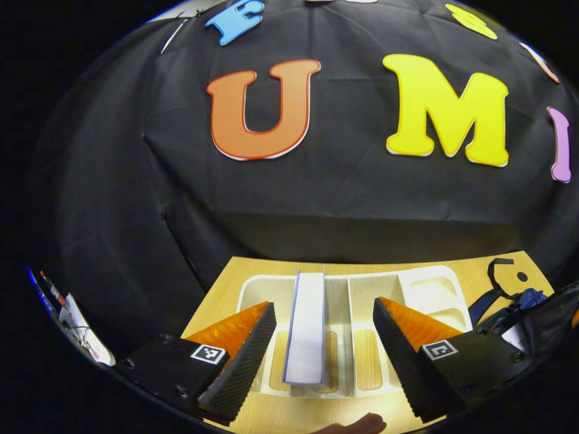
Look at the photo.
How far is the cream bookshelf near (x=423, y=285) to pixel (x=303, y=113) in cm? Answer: 44.3 centimetres
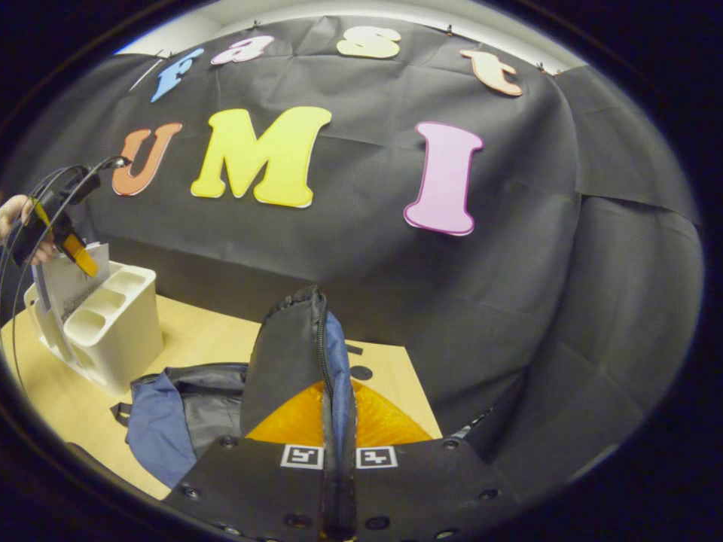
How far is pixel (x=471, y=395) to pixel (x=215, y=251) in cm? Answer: 87.9 centimetres
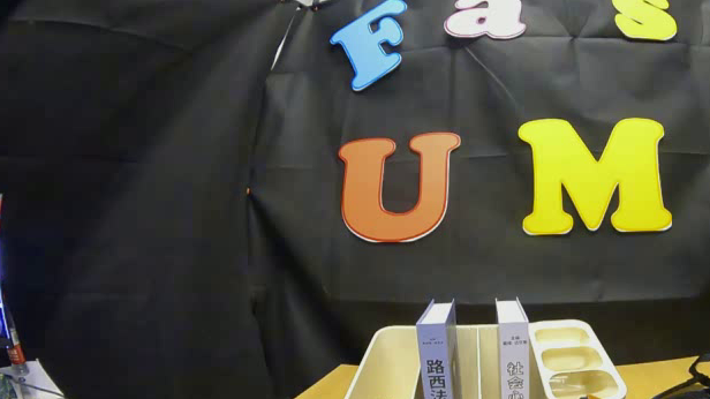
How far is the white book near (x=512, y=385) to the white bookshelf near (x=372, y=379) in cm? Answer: 20.9 centimetres
